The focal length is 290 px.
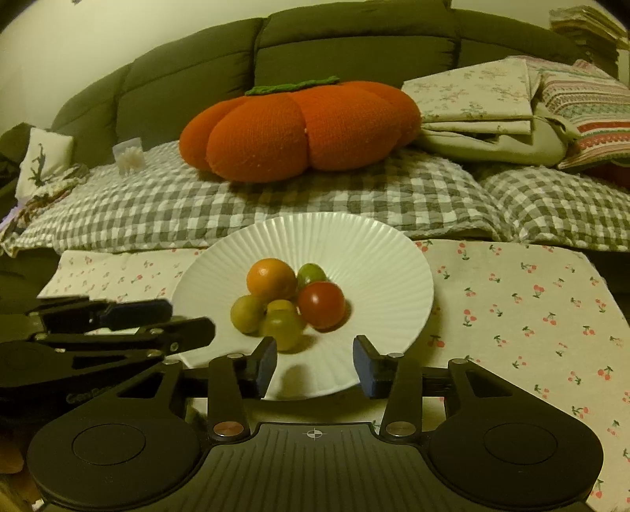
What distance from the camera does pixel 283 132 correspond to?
0.292 m

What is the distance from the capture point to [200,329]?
0.163 meters

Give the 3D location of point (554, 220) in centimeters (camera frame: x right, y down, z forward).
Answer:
(28.7, -6.3, 26.5)

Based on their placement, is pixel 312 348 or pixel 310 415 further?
pixel 312 348

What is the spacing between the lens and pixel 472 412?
58mm

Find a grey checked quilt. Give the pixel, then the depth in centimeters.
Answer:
(275, 208), 33.6 centimeters

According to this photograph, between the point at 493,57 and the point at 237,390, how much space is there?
0.925m

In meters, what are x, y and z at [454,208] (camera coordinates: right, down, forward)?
(0.152, -0.071, 0.294)

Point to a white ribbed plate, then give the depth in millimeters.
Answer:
[378,252], 259 millimeters

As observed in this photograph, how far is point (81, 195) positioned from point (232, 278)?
0.677 m

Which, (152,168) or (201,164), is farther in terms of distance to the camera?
(152,168)

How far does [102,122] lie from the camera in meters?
0.800

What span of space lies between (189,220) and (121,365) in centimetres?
28.5

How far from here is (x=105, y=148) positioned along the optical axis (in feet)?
2.739

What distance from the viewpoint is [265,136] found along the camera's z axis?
292 mm

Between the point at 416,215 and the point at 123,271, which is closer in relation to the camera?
the point at 416,215

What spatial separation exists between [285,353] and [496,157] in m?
0.430

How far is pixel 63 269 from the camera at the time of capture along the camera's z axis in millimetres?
364

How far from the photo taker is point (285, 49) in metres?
0.666

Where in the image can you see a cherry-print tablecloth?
(531, 315)
